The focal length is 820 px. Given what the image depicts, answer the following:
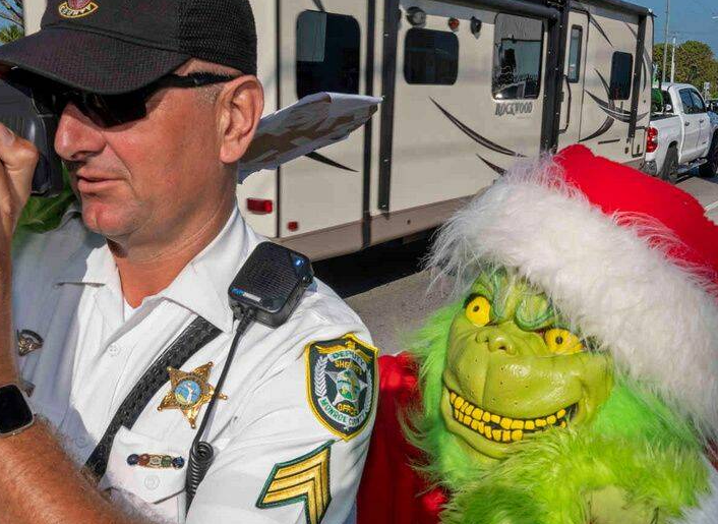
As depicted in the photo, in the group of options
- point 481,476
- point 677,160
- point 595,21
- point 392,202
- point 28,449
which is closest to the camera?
point 28,449

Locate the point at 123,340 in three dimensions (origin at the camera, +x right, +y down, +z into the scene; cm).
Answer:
(-42, 14, 145)

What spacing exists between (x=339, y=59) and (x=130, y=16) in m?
5.53

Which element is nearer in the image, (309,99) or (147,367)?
(147,367)

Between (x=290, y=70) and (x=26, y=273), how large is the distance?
15.7 feet

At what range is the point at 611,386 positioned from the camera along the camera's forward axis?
5.04 feet

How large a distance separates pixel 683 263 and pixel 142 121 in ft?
3.27

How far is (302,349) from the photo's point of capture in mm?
1291

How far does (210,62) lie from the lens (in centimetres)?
138

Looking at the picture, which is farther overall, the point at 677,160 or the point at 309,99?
the point at 677,160

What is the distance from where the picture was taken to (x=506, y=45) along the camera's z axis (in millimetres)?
9120

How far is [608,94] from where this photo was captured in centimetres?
1240

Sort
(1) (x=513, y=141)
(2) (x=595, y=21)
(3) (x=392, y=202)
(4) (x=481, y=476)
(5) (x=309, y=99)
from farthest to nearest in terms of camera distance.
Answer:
(2) (x=595, y=21) → (1) (x=513, y=141) → (3) (x=392, y=202) → (5) (x=309, y=99) → (4) (x=481, y=476)

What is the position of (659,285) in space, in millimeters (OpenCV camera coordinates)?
(526, 43, 1486)

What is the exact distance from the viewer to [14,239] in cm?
162

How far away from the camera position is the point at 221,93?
1.41 meters

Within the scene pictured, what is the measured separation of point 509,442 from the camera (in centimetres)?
151

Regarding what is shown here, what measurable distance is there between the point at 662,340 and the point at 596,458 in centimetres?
24

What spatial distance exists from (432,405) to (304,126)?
768 millimetres

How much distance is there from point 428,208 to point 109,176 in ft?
22.7

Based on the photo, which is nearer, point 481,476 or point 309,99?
point 481,476

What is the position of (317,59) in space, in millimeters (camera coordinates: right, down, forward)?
(-326, -1553, 6469)

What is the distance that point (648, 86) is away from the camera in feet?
45.5
